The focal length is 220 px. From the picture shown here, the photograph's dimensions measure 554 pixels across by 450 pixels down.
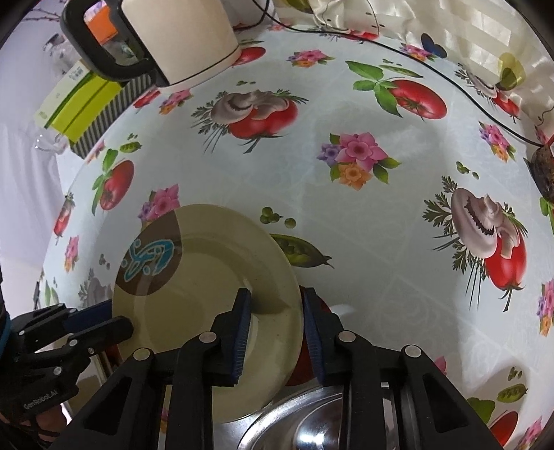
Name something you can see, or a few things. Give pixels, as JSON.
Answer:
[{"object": "cream kettle", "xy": [173, 39]}]

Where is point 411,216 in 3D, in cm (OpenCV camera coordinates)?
(9.1, -0.7, 13.0)

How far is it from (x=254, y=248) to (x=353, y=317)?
0.072 m

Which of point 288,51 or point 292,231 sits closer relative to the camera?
point 292,231

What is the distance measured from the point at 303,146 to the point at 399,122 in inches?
3.60

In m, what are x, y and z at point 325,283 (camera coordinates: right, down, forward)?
(0.030, 0.035, 0.128)

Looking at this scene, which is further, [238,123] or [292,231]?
[238,123]

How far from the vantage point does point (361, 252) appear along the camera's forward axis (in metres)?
0.130

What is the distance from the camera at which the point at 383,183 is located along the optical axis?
142mm

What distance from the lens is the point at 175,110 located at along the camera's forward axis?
23.1 centimetres

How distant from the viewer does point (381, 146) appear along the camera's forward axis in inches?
6.03

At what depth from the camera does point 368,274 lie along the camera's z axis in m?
0.124

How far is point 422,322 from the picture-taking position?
0.105m

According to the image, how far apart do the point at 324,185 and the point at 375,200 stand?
3.7 centimetres

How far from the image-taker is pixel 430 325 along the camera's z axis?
103mm

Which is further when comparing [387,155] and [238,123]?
[238,123]

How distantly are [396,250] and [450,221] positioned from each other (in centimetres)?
5.1

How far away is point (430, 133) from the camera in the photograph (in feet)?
0.490
